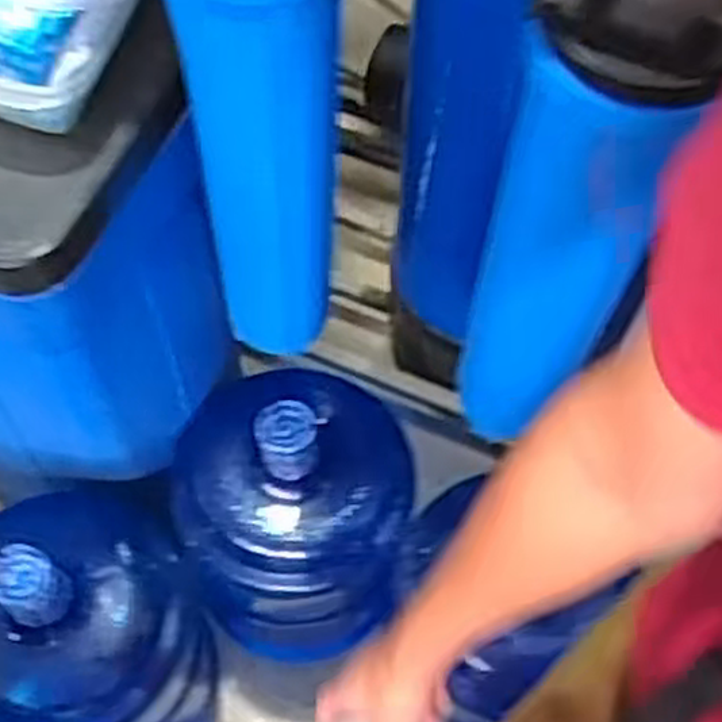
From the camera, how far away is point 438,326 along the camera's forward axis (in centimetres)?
123.4

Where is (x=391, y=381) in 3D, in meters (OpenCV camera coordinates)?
(0.041, 0.029, 1.409)

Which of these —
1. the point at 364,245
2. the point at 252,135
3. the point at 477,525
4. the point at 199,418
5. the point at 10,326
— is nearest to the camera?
the point at 477,525

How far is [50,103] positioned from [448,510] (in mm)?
593

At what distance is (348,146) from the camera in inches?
60.93

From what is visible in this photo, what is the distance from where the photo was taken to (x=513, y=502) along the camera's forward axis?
45.5cm

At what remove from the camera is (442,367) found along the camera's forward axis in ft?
4.358

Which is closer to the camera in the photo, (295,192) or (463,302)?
(295,192)

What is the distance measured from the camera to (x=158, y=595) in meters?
1.056

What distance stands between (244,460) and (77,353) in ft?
0.849

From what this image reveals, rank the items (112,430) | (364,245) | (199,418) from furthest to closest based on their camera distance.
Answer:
(364,245) → (199,418) → (112,430)

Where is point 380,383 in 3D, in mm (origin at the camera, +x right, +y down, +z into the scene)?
(27, 31, 1414)

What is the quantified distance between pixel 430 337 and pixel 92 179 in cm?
62.8

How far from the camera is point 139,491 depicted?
1.090m

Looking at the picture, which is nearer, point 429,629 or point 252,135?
point 429,629

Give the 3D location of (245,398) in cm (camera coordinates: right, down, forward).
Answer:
(-12.0, 3.9, 108.2)

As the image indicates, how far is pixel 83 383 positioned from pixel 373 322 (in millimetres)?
643

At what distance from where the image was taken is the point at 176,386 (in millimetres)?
1027

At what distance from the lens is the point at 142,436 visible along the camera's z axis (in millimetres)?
1009

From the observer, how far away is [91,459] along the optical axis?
102.9 cm

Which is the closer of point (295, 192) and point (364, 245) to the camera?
point (295, 192)

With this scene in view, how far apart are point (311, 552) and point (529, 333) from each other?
1.160ft

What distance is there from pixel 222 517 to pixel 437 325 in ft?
1.173
